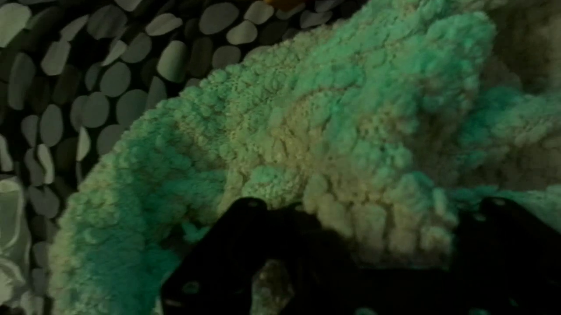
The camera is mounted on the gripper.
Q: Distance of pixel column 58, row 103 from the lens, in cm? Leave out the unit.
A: 43.2
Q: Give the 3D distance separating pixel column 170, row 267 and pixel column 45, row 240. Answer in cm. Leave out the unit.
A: 48.4
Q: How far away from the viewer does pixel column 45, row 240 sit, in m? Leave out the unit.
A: 0.515
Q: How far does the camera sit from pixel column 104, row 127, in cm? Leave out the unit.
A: 35.7
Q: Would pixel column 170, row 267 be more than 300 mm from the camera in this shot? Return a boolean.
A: false
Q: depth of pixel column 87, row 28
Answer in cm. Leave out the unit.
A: 44.9
